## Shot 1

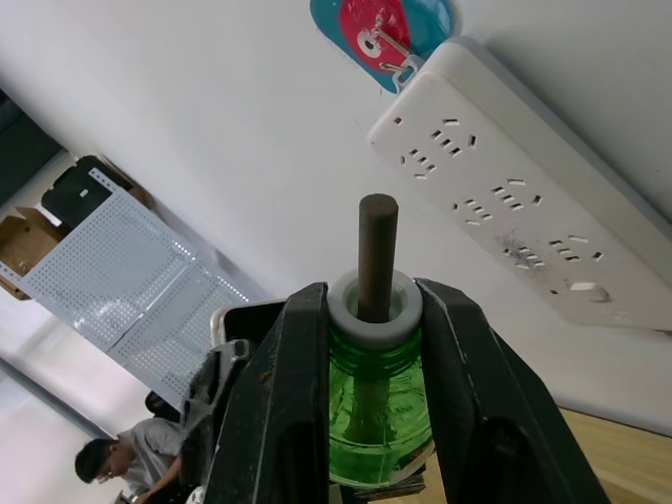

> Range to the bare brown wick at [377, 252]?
~8.1 cm
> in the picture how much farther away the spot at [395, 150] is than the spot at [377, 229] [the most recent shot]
~15.7 cm
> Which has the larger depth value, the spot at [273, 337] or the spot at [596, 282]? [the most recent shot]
The spot at [596, 282]
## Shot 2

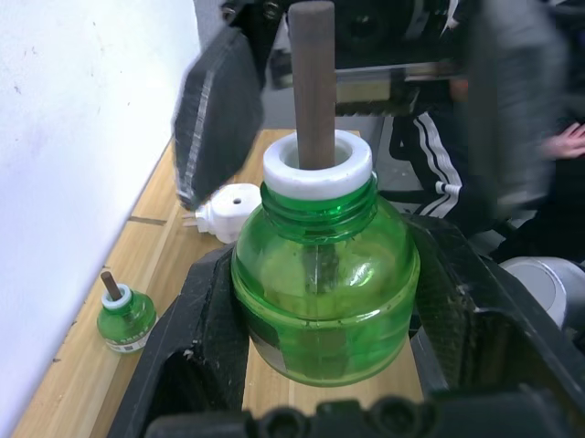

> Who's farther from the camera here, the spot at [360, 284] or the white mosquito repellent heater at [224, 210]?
The white mosquito repellent heater at [224, 210]
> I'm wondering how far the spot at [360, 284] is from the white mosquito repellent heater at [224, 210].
~28.5 cm
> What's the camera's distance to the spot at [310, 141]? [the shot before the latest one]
~36.8 cm
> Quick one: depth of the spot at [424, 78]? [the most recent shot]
~11.1 cm
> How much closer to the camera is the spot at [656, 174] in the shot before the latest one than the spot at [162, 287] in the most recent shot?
13.3 cm
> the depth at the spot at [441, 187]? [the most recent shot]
~80.0 cm
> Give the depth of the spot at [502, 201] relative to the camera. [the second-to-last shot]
~21.6 cm
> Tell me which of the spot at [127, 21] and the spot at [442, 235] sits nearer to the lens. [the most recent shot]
The spot at [442, 235]
